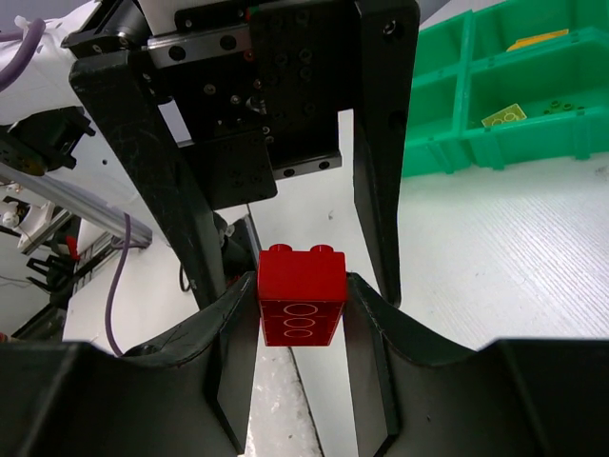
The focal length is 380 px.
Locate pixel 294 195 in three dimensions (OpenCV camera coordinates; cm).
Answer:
(-1.2, -5.8, 70.0)

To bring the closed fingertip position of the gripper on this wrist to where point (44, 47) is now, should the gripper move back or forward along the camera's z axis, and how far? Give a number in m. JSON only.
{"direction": "forward", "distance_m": 0.128}

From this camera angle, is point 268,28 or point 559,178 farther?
point 559,178

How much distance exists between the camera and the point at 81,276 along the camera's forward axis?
1.051 m

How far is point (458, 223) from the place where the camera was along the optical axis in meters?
0.486

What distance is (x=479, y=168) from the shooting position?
0.509m

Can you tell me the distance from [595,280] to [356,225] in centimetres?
30.2

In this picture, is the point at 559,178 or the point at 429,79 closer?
the point at 559,178

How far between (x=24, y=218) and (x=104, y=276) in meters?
0.766

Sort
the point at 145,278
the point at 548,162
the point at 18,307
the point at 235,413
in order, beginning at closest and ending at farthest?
the point at 235,413, the point at 548,162, the point at 145,278, the point at 18,307

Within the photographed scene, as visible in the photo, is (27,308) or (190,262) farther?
(27,308)

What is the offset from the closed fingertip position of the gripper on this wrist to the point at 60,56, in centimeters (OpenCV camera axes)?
(-17.6, -14.5, 12.2)

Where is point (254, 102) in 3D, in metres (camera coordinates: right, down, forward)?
(-0.021, -0.056, 0.168)

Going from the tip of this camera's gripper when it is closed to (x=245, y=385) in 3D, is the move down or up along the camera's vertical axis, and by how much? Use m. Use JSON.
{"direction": "down", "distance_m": 0.025}

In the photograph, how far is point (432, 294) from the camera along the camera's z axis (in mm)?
457

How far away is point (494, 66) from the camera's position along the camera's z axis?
477 millimetres

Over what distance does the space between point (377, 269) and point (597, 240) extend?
0.349 metres

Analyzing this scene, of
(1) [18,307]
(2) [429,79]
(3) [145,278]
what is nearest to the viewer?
(2) [429,79]

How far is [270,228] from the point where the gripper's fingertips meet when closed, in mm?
546

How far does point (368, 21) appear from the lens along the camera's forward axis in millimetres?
126

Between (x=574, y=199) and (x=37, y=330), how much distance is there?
3165 mm

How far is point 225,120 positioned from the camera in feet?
0.563

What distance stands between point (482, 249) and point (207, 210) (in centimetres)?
37.6

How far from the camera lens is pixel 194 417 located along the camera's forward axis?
0.062m

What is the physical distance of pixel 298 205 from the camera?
26.79 inches

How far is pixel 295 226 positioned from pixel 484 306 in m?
0.335

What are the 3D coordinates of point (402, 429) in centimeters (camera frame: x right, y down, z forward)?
(1.7, 3.5, 6.4)
